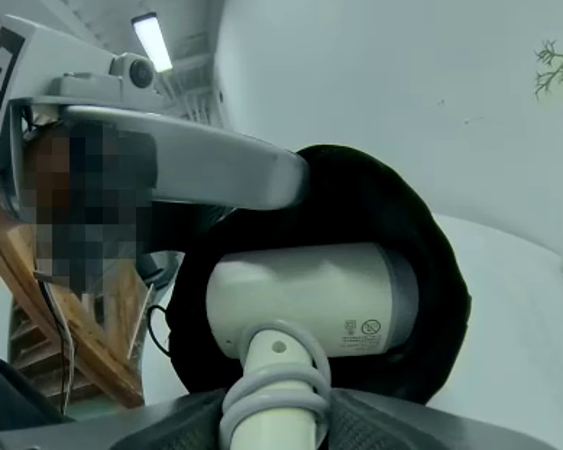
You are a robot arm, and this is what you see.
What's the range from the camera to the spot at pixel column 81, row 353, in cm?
Approx. 69.4cm.

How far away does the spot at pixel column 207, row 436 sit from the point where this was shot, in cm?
Approx. 5.7cm.

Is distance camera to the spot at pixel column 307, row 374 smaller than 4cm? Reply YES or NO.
NO.

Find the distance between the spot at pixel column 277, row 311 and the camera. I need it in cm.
Approx. 9.9cm.

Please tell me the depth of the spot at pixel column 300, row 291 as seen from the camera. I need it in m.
Approx. 0.101m.

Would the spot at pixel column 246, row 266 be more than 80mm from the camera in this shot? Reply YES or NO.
YES.

